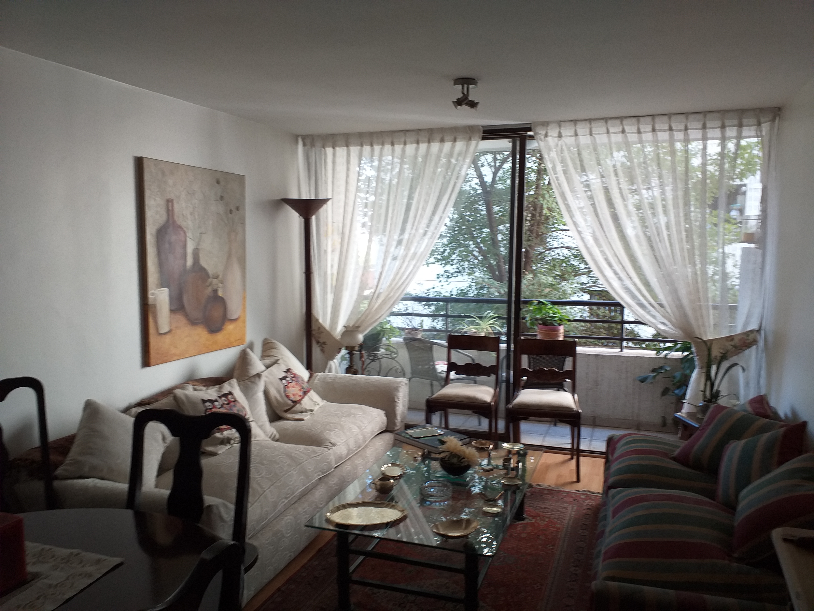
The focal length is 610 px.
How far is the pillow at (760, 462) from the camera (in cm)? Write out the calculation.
Opposite edges: (716, 494), (806, 421)
True span ≈ 48.0 cm
Span in the image = √((806 − 716)² + (494 − 421)²) = 116 px
Distance from the camera = focal length × true span / span in the image = 610 × 48.0 / 116 = 252.4 cm
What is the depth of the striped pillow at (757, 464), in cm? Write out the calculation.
Opposite edges: (716, 494), (806, 421)
True span ≈ 47.9 cm
Span in the image = √((806 − 716)² + (494 − 421)²) = 116 px
Distance from the camera = focal length × true span / span in the image = 610 × 47.9 / 116 = 251.9 cm
